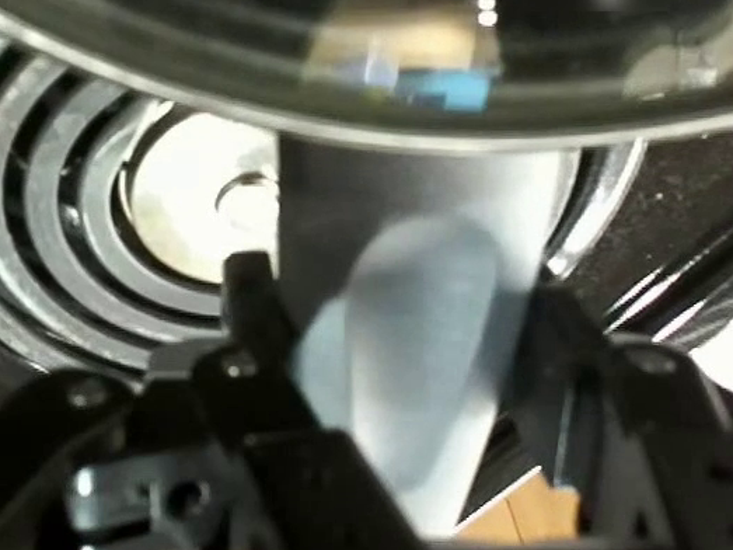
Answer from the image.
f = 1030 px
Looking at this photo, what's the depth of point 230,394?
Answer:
About 4.8 inches.
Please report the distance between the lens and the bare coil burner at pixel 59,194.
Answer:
About 8.6 inches.
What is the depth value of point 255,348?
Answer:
About 5.2 inches.
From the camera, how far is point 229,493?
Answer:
About 4.4 inches.
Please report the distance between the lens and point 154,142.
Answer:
About 8.4 inches.
